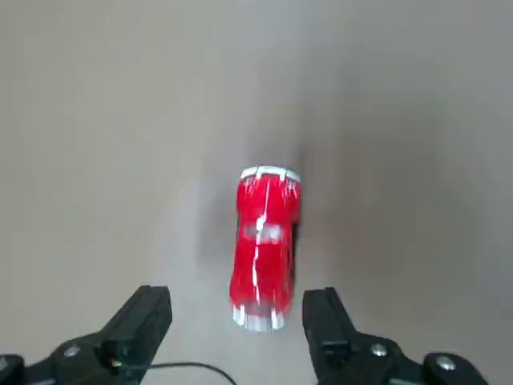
Q: Okay, and how long is the red toy car, in mm? Just the number.
A: 118
Q: Measured side to side, is the red toy car larger than 18 millimeters? Reply YES or NO.
A: YES.
Q: I want to know how far the red toy car is from the camera. Give it in mm. Just the number.
A: 214
